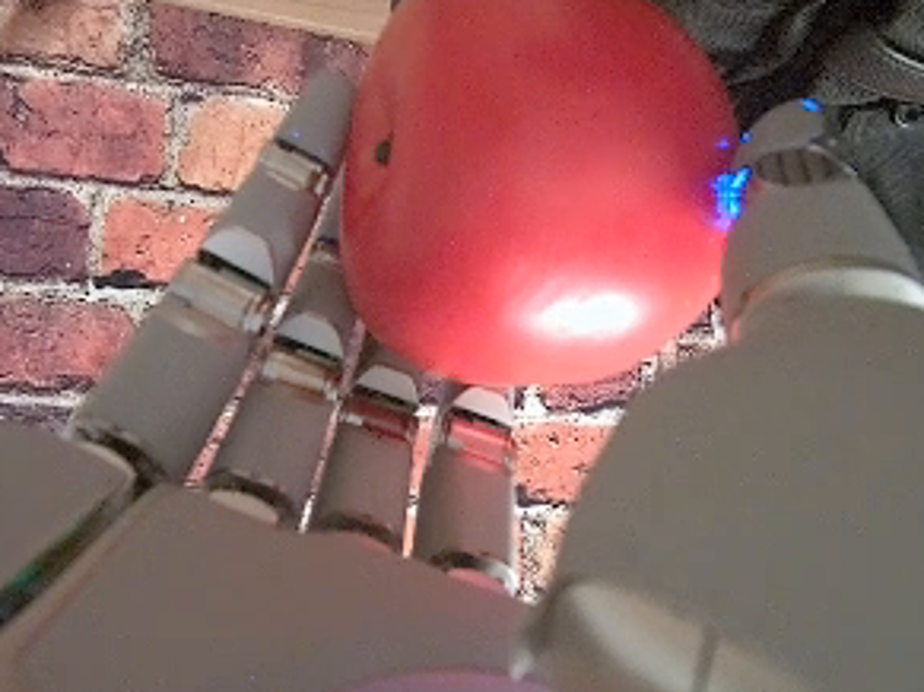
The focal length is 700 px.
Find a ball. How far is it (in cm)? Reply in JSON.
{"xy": [541, 163], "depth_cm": 10.6}
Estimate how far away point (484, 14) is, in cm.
11.3
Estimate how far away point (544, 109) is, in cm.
10.6
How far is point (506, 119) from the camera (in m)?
0.11
